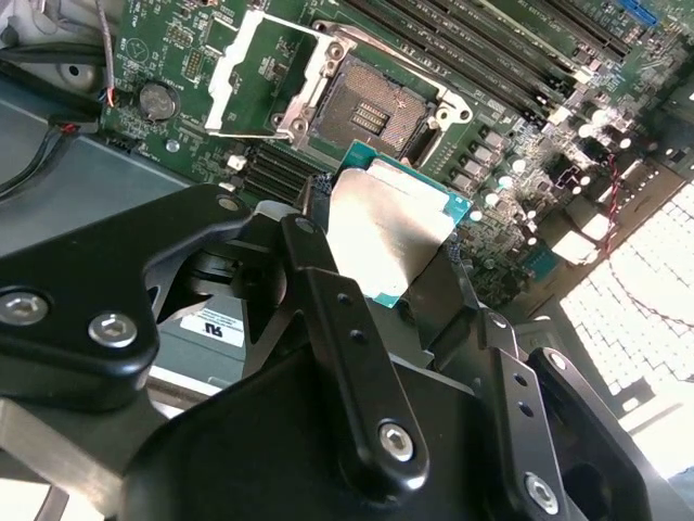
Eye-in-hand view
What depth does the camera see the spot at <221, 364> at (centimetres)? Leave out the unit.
18.6

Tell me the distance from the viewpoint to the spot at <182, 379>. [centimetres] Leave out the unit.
16.4

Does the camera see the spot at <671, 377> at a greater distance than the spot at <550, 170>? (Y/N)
N

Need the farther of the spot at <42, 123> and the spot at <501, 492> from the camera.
spot at <42, 123>

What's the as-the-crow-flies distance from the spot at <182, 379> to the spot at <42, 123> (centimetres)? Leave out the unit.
19.2

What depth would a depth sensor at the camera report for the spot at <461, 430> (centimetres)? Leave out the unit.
8.1

